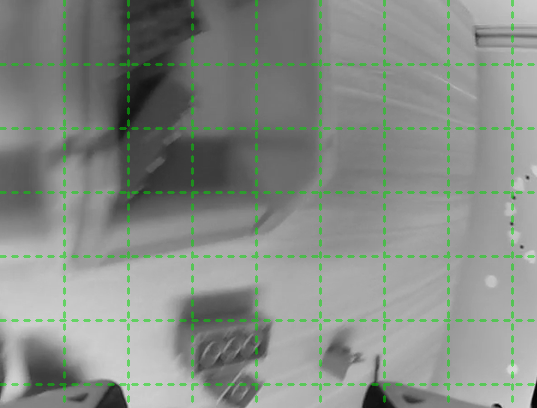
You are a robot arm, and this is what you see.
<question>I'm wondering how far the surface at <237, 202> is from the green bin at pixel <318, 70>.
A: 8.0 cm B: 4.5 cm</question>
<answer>A</answer>
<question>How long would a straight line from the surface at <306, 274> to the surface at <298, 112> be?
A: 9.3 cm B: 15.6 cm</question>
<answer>B</answer>
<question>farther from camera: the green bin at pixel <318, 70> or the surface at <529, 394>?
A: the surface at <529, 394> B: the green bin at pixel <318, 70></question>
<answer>A</answer>
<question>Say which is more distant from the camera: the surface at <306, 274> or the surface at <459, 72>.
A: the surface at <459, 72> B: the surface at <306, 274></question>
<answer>A</answer>
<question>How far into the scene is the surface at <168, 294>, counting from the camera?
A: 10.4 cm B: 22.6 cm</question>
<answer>B</answer>
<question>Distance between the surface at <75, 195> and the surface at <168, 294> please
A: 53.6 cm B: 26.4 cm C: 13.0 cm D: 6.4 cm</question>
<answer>C</answer>
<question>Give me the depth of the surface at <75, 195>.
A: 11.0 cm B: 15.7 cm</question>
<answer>A</answer>
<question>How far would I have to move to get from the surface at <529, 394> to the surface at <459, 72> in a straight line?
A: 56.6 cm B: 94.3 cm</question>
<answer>A</answer>
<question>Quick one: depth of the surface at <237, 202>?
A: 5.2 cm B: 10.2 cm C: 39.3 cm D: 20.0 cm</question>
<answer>D</answer>
